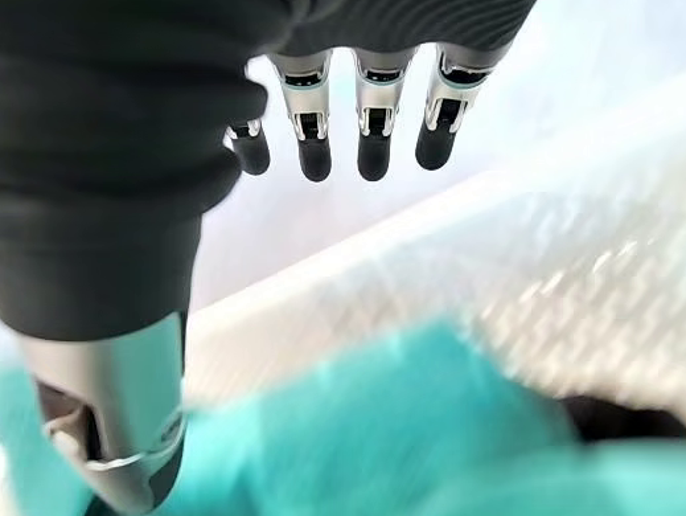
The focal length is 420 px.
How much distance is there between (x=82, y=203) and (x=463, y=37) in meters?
0.084

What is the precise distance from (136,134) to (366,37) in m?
0.062

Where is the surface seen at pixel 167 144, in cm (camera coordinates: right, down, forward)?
(-2.3, -1.4, 5.4)

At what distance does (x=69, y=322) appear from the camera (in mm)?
61

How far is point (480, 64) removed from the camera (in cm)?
11.0

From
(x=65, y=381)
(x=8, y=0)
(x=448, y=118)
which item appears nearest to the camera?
(x=8, y=0)

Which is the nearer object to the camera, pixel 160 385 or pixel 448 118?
pixel 160 385

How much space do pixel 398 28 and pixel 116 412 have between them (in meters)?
0.093

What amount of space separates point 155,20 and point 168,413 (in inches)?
2.64

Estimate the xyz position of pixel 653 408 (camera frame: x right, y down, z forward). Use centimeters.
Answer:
(8.5, 4.1, 11.3)

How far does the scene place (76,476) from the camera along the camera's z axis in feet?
0.401

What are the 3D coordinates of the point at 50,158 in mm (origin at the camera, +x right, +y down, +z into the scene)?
(-34, -12, 50)

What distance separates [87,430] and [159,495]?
27 mm

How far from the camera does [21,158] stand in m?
0.049

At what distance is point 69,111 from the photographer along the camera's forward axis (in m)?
0.048

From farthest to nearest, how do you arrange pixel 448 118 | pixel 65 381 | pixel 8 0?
pixel 448 118 → pixel 65 381 → pixel 8 0

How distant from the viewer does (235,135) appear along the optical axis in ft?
0.525

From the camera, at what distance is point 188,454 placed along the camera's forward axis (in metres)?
0.123

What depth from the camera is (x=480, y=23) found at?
0.299 ft

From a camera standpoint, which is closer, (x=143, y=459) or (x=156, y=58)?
(x=156, y=58)

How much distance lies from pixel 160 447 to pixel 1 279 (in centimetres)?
4.3

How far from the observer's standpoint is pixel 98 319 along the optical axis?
62 mm
